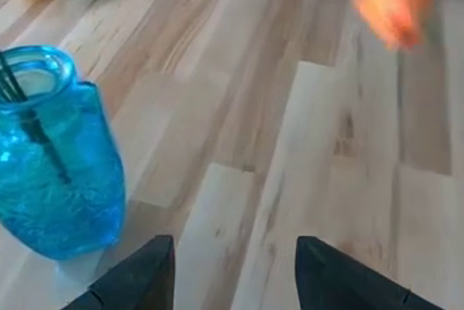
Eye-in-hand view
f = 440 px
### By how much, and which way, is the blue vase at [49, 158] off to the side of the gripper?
3.3 inches to the left

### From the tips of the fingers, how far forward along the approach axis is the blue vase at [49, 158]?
4.1 inches

